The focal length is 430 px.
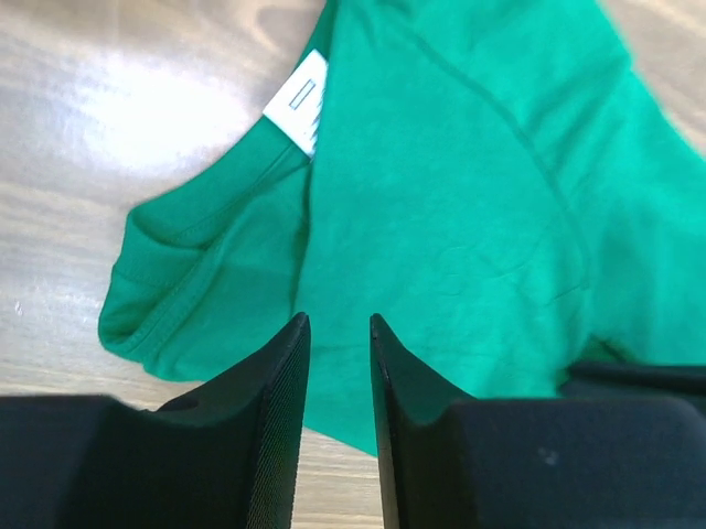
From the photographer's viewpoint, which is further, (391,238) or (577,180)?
(577,180)

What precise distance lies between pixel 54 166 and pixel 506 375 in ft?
0.787

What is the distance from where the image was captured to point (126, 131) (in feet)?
0.556

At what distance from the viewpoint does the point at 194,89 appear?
17.4 centimetres

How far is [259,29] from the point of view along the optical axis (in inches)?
6.94

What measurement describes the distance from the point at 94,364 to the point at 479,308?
18.6 cm

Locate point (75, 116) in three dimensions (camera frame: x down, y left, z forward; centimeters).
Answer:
(-5.9, 10.7, 16.3)

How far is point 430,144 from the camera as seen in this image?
20.5cm

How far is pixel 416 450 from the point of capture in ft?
0.150

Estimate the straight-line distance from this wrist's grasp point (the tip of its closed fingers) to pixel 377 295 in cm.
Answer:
6.5

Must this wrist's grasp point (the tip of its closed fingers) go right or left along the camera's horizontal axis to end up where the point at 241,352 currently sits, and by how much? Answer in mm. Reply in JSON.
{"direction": "left", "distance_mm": 46}

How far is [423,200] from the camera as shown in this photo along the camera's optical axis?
0.209 m

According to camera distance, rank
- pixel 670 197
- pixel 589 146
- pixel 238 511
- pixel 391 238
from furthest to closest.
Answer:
pixel 670 197, pixel 589 146, pixel 391 238, pixel 238 511

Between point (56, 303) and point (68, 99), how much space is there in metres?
0.080

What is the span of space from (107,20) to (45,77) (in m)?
0.031

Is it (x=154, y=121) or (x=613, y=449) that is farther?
(x=154, y=121)

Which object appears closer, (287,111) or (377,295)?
(287,111)

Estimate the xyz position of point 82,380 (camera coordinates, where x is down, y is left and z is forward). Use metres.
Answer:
(0.048, 0.117, 0.183)

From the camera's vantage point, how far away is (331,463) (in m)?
0.227

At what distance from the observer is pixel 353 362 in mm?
212

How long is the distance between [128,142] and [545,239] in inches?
8.18

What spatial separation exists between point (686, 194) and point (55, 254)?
1.102 feet

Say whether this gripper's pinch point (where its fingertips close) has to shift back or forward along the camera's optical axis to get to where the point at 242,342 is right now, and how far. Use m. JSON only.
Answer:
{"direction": "forward", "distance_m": 0.045}

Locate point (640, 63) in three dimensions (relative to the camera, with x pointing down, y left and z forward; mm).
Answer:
(-114, -157, 235)

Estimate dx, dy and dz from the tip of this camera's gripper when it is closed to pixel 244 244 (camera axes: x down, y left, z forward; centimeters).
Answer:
(-3.0, 4.2, 3.6)

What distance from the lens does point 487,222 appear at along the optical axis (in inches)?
8.74

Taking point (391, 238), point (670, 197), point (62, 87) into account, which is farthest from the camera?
point (670, 197)
